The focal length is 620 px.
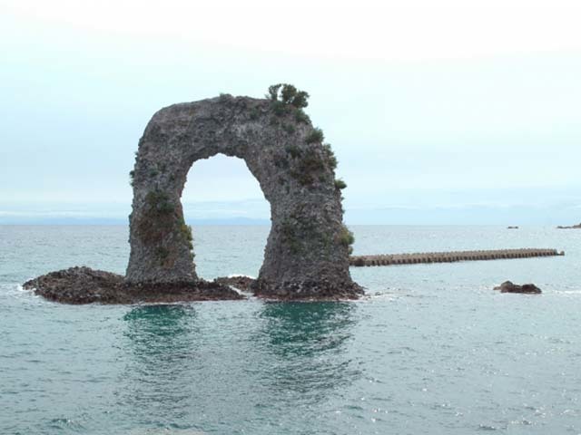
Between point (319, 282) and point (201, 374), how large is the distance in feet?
77.5

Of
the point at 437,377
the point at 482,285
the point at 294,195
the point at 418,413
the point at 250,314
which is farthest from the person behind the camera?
the point at 482,285

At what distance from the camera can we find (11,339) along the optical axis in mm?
32250

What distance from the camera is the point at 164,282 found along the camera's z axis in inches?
1928

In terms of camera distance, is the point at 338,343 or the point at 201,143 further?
the point at 201,143

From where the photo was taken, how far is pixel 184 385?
76.2 feet

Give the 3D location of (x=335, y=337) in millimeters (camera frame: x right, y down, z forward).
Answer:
(2348, 6285, 32594)

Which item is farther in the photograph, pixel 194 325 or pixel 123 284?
pixel 123 284

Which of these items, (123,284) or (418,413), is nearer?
(418,413)

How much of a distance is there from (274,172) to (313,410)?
1262 inches

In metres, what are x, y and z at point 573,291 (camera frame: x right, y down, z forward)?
(25.59, 6.69, 56.44)

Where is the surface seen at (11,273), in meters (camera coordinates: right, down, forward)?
(-33.20, 6.64, 74.19)

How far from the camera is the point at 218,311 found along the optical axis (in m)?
41.8

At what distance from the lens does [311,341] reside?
31.8 m

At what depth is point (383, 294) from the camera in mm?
52156

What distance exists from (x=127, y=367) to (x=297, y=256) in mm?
23458

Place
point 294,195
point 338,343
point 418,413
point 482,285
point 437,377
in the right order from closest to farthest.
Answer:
1. point 418,413
2. point 437,377
3. point 338,343
4. point 294,195
5. point 482,285

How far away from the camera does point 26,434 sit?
712 inches

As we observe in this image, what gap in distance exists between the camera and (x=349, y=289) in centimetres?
4894

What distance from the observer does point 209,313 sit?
40969 millimetres

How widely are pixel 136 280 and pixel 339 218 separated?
16.8 meters

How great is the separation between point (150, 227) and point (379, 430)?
34649mm

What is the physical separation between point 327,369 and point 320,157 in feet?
88.2
